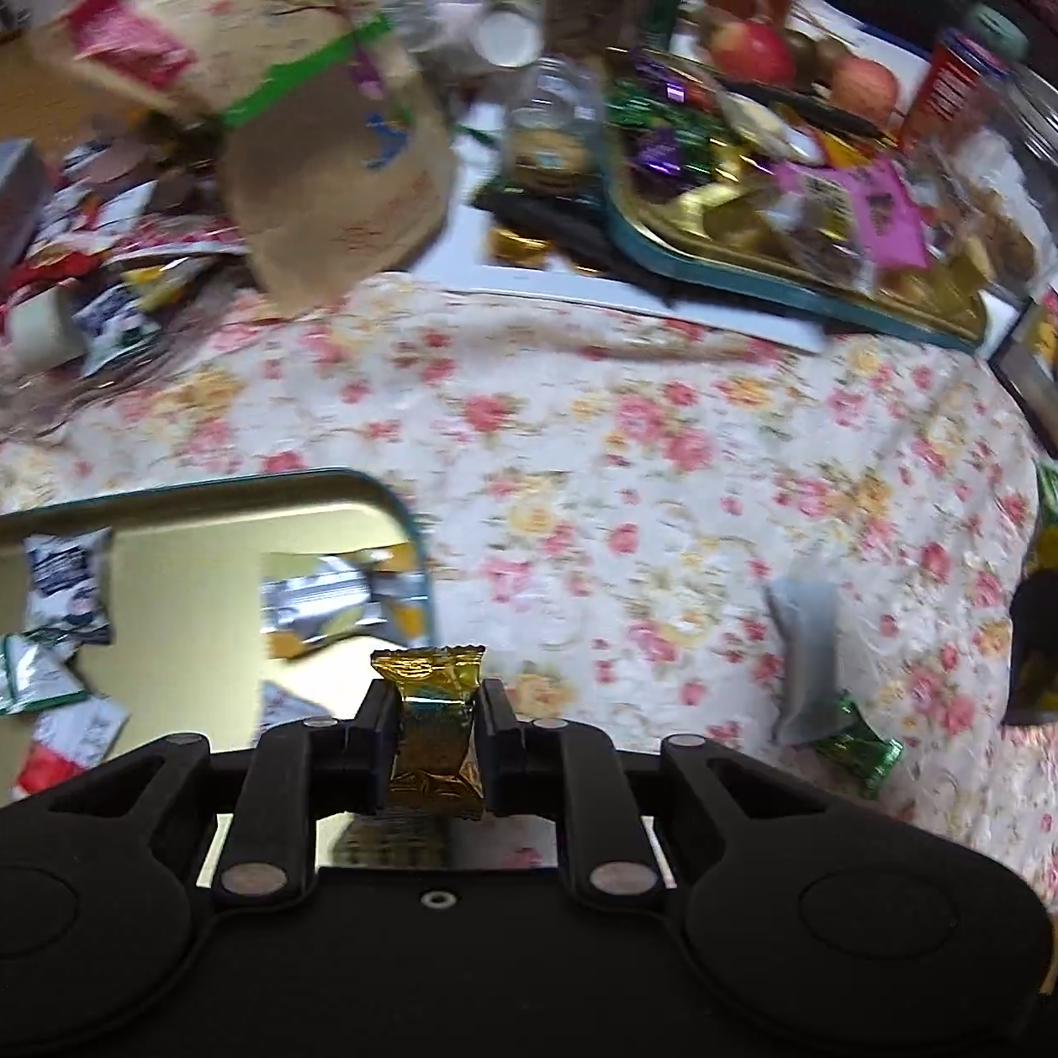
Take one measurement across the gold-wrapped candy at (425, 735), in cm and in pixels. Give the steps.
Actual span ≈ 4.0 cm
Endpoints: (424, 811), (428, 648)
Apparent span = √((428 − 424)² + (811 − 648)²) = 163 px
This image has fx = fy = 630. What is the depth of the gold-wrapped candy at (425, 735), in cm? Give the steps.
Distance from the camera = focal length × actual span ÷ apparent span = 630 × 4.0 ÷ 163 = 15.5 cm
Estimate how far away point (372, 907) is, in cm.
5.7
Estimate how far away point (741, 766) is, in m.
0.082
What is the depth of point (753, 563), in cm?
28.4
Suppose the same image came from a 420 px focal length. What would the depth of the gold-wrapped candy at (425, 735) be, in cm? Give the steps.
Distance from the camera = focal length × actual span ÷ apparent span = 420 × 4.0 ÷ 163 = 10.3 cm
